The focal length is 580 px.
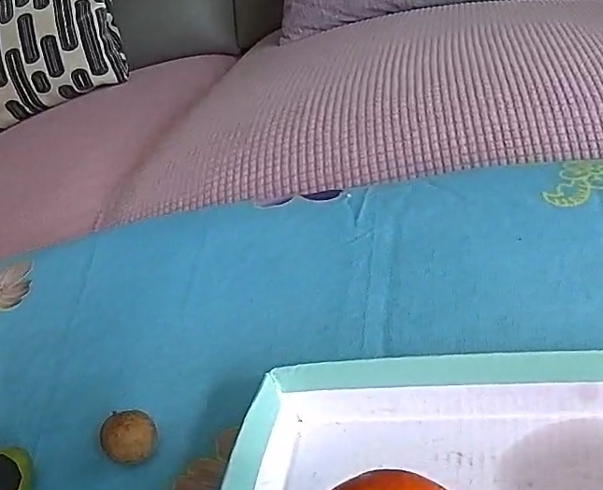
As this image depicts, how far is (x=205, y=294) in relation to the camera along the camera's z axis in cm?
31.1

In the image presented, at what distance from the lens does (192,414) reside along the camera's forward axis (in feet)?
0.809

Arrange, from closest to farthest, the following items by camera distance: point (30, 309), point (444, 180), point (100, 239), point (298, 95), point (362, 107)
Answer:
point (444, 180) → point (30, 309) → point (100, 239) → point (362, 107) → point (298, 95)

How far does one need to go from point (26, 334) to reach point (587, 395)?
0.329m

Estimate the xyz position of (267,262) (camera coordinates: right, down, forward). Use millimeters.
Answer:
(-18, 9, 316)

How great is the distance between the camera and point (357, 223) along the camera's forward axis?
1.053ft

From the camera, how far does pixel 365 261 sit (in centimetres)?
29.2

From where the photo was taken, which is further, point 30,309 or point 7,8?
point 7,8

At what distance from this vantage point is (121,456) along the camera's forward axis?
226 millimetres

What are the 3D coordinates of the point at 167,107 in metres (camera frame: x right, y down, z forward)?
(-0.179, -0.191, 0.744)

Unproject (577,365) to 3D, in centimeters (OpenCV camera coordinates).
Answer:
(9.1, 3.6, 17.0)

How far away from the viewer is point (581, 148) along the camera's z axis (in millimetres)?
349

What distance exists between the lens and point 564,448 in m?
0.172

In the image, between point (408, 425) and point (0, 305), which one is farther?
point (0, 305)

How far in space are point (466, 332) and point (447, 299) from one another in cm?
2.3

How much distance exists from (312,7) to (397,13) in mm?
102

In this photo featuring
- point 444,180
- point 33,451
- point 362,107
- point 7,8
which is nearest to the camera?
point 33,451

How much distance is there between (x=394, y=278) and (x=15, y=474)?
20.1 cm

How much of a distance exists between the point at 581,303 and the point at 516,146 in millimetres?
169

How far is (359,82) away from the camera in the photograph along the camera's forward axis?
1.610 ft

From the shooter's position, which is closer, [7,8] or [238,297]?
[238,297]

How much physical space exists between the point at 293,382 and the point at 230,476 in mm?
43

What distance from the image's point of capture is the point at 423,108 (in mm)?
422
